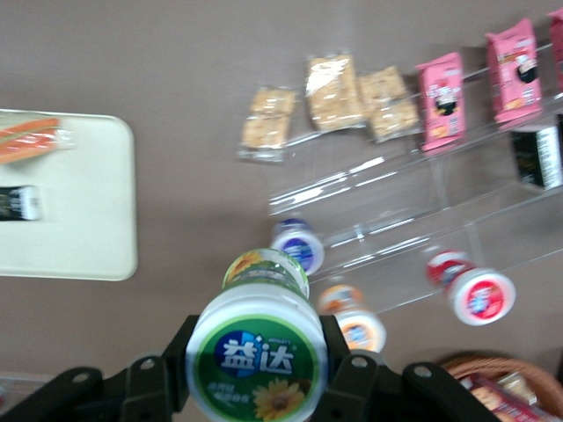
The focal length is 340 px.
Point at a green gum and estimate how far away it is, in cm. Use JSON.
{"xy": [257, 360], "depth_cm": 12.2}
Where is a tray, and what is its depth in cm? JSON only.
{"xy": [70, 220], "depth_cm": 54.9}
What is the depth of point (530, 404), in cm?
56.1
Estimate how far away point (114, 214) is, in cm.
54.8
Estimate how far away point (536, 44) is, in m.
0.51
